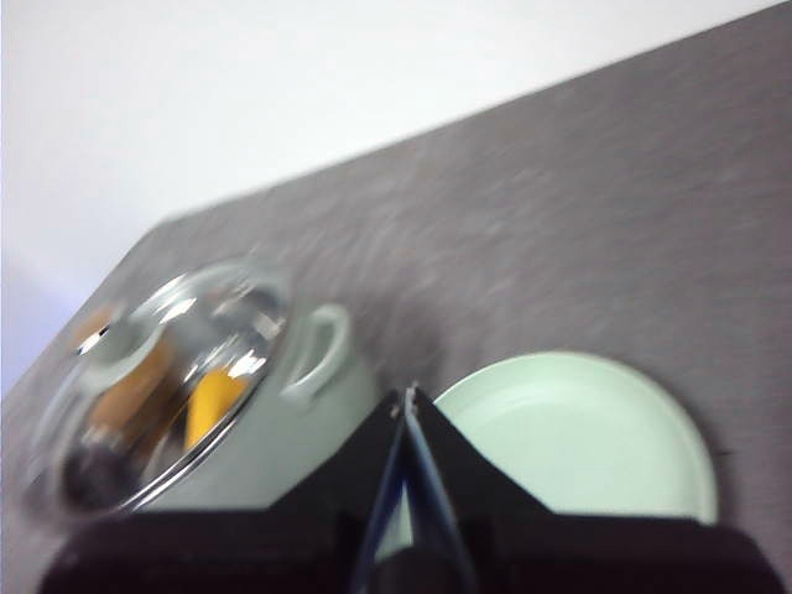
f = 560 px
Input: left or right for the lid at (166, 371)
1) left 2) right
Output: 1
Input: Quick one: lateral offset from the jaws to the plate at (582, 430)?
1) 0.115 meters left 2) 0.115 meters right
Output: 2
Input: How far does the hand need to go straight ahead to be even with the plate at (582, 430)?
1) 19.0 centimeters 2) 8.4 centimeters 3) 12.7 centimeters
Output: 1
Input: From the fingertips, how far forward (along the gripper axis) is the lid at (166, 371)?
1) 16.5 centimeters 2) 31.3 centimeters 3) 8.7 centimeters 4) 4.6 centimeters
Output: 2
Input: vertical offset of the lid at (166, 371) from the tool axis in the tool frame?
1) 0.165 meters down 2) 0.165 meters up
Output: 1
